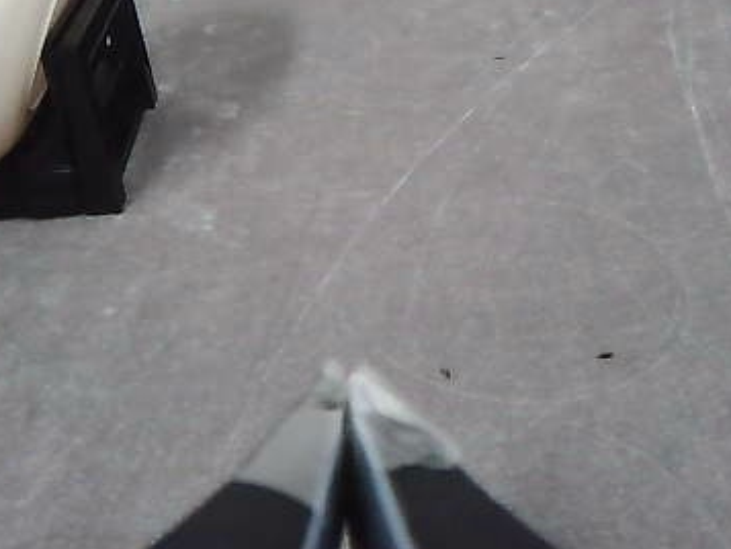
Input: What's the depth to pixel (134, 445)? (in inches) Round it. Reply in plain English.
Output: Judging by eye, pixel (134, 445) is 12 in from the camera.
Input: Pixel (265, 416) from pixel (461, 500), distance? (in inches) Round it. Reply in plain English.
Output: Straight-line distance, pixel (265, 416) to pixel (461, 500): 8 in.
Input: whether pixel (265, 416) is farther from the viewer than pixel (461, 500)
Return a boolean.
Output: true
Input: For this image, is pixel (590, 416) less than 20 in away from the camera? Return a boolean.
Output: true
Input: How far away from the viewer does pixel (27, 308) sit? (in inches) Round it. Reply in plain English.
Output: The range from the camera to pixel (27, 308) is 14 in.
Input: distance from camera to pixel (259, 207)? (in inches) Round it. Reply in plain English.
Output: The range from the camera to pixel (259, 207) is 16 in.
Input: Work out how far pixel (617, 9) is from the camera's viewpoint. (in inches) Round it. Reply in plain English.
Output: The distance from the camera to pixel (617, 9) is 21 in.
